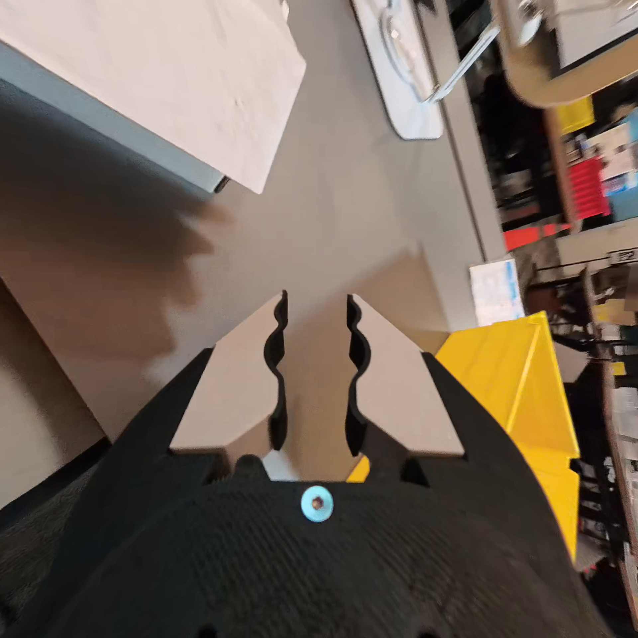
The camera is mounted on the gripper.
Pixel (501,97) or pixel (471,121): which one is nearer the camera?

That's pixel (471,121).

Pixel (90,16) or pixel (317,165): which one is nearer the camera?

That's pixel (90,16).

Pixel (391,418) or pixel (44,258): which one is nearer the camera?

That's pixel (391,418).

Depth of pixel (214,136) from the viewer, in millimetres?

Approximately 97 millimetres.

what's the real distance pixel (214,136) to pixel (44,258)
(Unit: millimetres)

Just about 96 millimetres.

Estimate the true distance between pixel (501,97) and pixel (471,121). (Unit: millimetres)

Straight line: 1703 millimetres.

